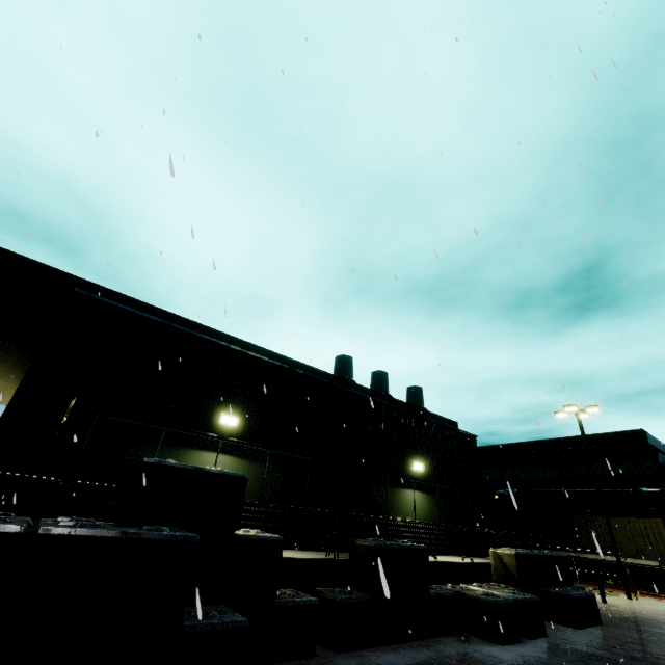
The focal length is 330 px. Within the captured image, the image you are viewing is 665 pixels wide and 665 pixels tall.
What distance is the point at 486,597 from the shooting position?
27.5 ft

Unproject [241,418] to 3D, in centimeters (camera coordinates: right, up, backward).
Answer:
(-263, -248, -960)

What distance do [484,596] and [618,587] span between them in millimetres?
20435

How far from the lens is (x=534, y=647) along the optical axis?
781cm

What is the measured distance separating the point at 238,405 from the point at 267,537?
13.4 feet

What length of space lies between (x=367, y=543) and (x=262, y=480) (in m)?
3.32

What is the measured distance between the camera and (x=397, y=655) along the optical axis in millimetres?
6547

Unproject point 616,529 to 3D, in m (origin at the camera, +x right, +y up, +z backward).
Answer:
(19.72, -13.67, -23.08)

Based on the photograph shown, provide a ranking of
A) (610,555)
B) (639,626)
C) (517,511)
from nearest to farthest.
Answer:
(639,626)
(610,555)
(517,511)

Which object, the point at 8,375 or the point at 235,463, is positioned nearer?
the point at 235,463

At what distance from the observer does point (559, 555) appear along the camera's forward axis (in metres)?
12.7

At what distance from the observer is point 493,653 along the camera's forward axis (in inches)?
283

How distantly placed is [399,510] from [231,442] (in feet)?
23.0

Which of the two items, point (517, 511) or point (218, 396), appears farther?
point (517, 511)

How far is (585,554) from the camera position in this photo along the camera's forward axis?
23.8m

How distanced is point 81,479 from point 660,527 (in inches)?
1245

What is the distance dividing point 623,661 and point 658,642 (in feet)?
11.2

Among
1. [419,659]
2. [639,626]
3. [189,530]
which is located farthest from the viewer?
[639,626]

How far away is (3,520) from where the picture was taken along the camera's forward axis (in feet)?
13.0

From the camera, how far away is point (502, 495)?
32656mm

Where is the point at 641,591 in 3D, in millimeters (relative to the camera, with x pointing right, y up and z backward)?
(18332, -15374, -19719)

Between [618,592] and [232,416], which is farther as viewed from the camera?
[618,592]

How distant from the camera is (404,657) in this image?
21.2 feet
